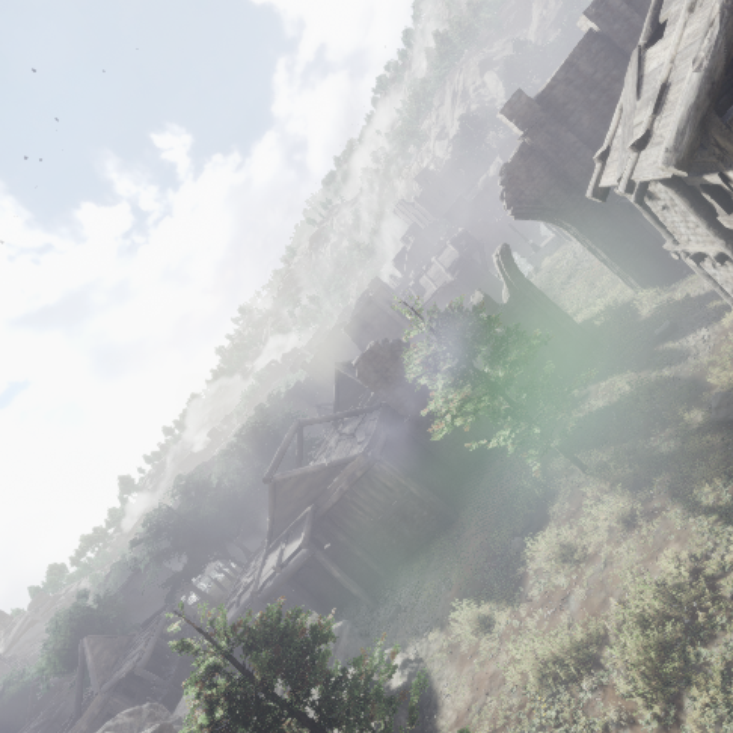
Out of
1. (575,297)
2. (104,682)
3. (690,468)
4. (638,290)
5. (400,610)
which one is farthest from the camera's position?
(104,682)

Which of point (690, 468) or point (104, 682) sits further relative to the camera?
point (104, 682)

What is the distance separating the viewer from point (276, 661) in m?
10.2

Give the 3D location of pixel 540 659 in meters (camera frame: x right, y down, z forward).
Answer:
(4.64, 7.74, 13.06)

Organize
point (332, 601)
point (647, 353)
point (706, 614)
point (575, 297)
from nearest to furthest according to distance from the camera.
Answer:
1. point (706, 614)
2. point (647, 353)
3. point (332, 601)
4. point (575, 297)

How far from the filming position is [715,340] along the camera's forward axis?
1678cm

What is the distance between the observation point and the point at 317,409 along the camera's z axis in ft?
211

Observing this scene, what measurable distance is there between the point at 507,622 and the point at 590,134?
2085cm

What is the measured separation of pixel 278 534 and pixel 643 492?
18.5m

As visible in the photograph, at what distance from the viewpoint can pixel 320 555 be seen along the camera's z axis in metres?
23.2

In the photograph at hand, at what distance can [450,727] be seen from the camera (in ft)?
46.1

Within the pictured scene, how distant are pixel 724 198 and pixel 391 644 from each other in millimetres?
18725

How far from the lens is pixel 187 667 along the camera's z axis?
42.3 m

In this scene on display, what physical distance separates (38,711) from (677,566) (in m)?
78.3

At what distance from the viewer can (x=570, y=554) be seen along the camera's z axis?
49.2 feet

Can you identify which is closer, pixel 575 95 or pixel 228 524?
pixel 575 95

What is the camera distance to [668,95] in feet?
30.5

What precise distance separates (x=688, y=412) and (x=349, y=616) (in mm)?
18574

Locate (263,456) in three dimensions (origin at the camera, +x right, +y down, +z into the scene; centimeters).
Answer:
(-935, 805, 4452)

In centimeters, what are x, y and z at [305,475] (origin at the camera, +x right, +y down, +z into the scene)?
(-303, 541, 2449)

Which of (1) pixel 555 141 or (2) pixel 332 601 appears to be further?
(2) pixel 332 601

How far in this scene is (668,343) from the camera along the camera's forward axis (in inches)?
748

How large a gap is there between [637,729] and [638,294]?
18770 mm
